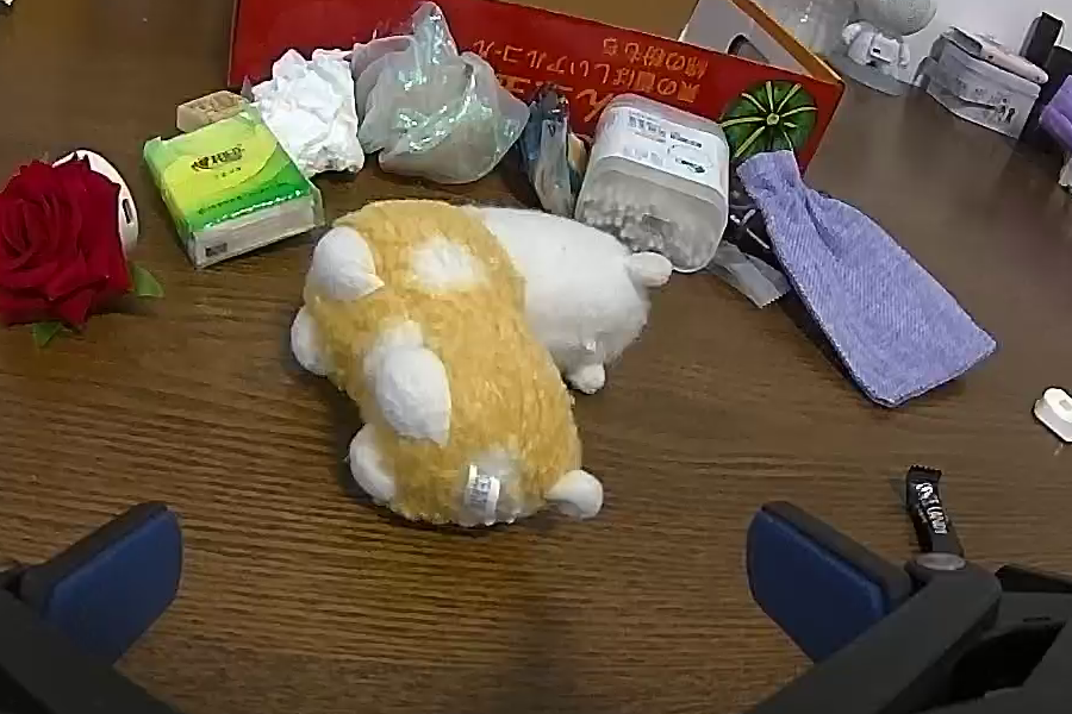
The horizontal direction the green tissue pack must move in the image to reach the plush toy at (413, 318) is right.
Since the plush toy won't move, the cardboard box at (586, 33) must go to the left in the image to meet it.
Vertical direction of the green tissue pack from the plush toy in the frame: up
